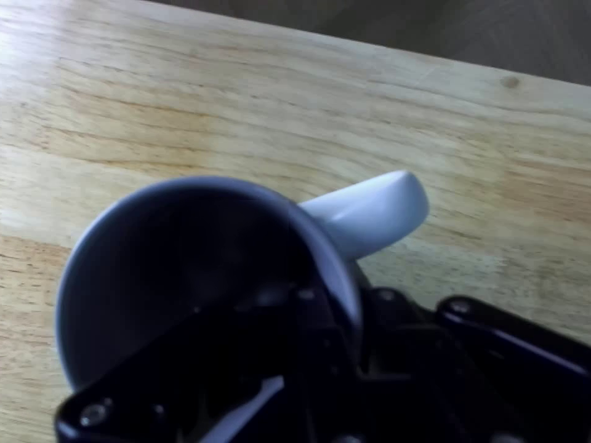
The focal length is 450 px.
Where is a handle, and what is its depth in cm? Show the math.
Location: (373, 211)
Endpoints: (357, 183), (380, 248)
Size in the image = √((380 − 357)² + (248 − 183)²) = 69 px
Real size ≈ 2.4 cm
Depth = focal length × real size / size in the image = 450 × 2.4 / 69 = 15.7 cm
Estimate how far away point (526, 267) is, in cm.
24.5
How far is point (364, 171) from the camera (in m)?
0.24
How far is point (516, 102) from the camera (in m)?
0.23
